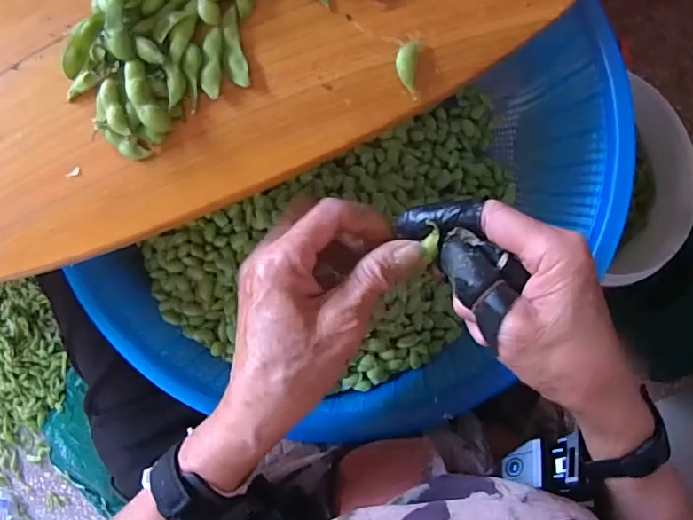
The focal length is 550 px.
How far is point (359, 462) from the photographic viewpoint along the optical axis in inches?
12.49

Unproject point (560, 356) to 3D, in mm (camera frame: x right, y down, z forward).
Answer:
(99, 42, 235)

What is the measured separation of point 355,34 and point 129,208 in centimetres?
15.3

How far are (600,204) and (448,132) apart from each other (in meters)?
0.16

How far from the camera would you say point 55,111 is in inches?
10.74

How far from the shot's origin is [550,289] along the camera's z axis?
0.804 feet

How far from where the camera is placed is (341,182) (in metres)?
0.41

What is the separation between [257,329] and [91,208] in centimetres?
11.4

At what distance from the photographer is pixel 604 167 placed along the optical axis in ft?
1.03

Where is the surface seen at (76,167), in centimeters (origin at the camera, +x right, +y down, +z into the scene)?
(-14.7, -5.4, 27.1)

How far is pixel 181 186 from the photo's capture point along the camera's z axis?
0.897 feet

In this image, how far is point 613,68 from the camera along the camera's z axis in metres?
0.29

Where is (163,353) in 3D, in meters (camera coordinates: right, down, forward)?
(-0.128, 0.065, 0.364)

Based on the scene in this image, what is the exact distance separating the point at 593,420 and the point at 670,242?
0.55m

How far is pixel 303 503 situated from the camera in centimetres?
30.2

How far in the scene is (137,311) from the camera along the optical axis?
1.246ft
